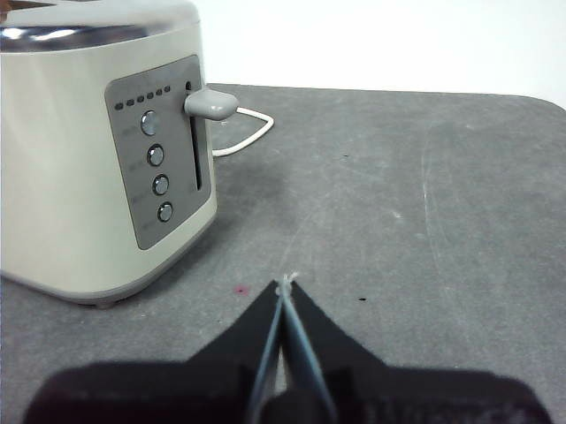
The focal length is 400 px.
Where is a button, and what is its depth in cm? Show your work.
Location: (150, 121)
Edges: (149, 110), (149, 135)
Size in pixels = 135 − 110 = 25 px
Actual size ≈ 1.4 cm
Depth = focal length × actual size ÷ size in pixels = 400 × 1.4 ÷ 25 = 22.4 cm
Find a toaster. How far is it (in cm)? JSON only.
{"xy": [109, 192], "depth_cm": 22.9}
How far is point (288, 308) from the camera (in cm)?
10.8
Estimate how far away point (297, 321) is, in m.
0.099
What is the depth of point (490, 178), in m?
0.457
